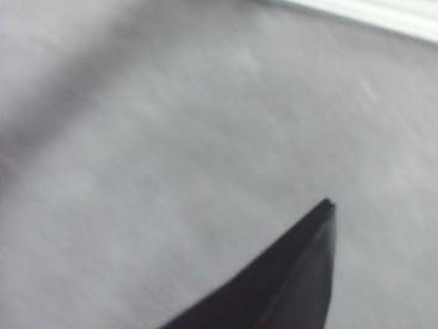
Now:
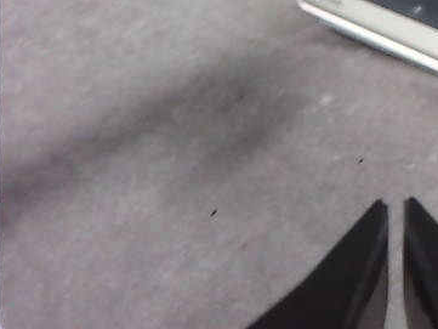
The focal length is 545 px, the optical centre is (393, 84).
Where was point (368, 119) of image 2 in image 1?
[294, 75]
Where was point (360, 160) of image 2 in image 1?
[295, 117]
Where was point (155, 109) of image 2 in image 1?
[79, 100]
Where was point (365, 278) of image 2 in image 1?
on the gripper
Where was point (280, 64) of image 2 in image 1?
[200, 37]
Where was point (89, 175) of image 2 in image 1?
[21, 174]
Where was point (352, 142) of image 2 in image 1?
[281, 98]
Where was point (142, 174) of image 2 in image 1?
[75, 163]
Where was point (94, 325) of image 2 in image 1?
[50, 311]
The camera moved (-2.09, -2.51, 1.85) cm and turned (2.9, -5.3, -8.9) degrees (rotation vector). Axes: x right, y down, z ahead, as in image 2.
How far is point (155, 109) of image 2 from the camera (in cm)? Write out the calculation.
In image 1: (79, 100)
Lens distortion: small
With the camera's turn undone = (79, 100) rotated by (-2.9, 5.3, 8.9) degrees = (142, 83)
Shift in y = 83 − 109 = -26 px
Pixels from centre = 83 − 84 = -1 px
Depth = (focal length × move down − pixels from centre × move ahead) ÷ shift = (545 × (-2.51) − (-1) × 1.85) ÷ (-26) = (-1367.95 − (-1.85)) ÷ (-26) = -1366.1 ÷ (-26) = 52.5 cm
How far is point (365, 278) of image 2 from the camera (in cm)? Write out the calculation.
In image 1: it moves with the camera, so can't triangulate
Depth by eye ≈ 8.6 cm
